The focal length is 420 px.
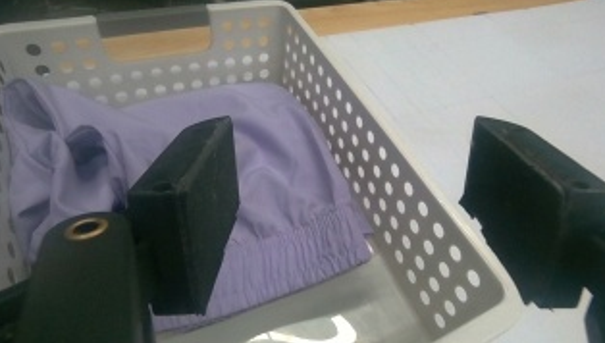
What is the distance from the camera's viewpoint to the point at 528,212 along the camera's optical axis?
0.082 metres

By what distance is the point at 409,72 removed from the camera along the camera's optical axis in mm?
439

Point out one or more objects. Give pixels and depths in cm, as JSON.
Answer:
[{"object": "white perforated plastic basket", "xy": [405, 205], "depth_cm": 23.7}, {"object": "crumpled lilac cloth", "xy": [280, 166], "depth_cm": 28.3}]

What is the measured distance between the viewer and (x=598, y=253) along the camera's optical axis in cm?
7.1

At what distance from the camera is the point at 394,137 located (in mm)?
238

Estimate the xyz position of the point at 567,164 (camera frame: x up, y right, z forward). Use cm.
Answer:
(0.1, 5.3, 8.0)

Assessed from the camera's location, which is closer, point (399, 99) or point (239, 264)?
point (239, 264)

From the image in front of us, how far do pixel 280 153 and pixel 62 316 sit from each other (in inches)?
9.19

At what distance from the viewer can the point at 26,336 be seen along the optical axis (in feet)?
0.178

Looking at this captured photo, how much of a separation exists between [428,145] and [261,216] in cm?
18.1

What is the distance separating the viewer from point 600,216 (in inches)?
2.83

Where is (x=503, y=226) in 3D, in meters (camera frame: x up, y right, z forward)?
(-0.012, 0.045, 0.090)

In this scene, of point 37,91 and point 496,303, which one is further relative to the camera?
point 37,91

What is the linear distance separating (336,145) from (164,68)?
150 mm

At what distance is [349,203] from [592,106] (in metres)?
0.340

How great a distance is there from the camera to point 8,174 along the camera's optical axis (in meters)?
0.233

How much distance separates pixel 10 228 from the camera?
0.700ft

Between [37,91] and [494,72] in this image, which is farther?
[494,72]
